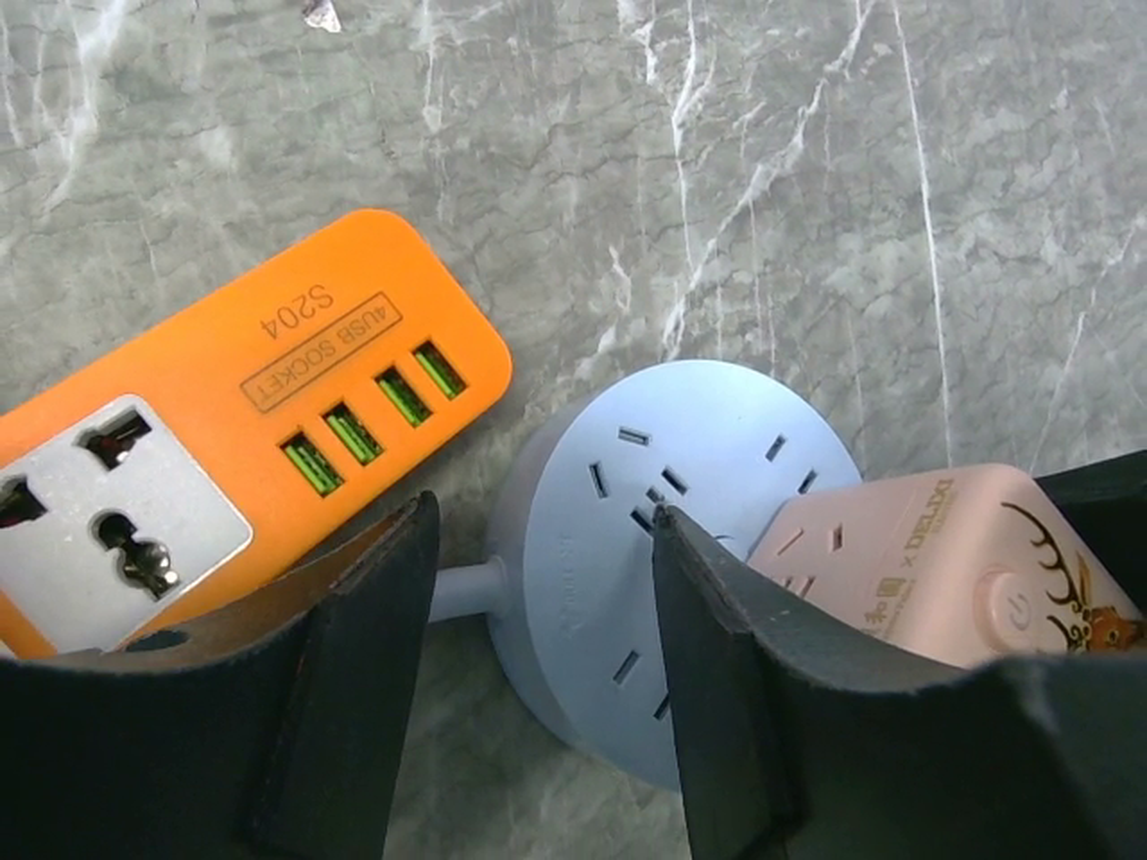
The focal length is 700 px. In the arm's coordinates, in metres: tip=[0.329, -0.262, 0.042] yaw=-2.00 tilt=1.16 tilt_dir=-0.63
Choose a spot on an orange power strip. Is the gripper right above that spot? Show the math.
Orange power strip: at (185, 466)
Spot straight below the gripper: (543, 517)
Gap right in the image ~ -0.068 m
Gap up in the image ~ 0.005 m
Image right, in the arm's axes = (cos(yaw), sin(yaw)) = (cos(-2.00), sin(-2.00)) = (-0.416, -0.909)
Image up, in the arm's axes = (-sin(yaw), cos(yaw)) = (0.909, -0.416)
Move = gap right * image right + gap up * image up = -0.068 * (-0.416, -0.909) + 0.005 * (0.909, -0.416) = (0.033, 0.060) m
Goal = tip + move = (0.329, -0.262) + (0.033, 0.060) = (0.362, -0.202) m
Distance to move = sqrt(0.033**2 + 0.060**2) = 0.068 m
Lined up (within 0.02 m)? 0.068 >= 0.02, so no
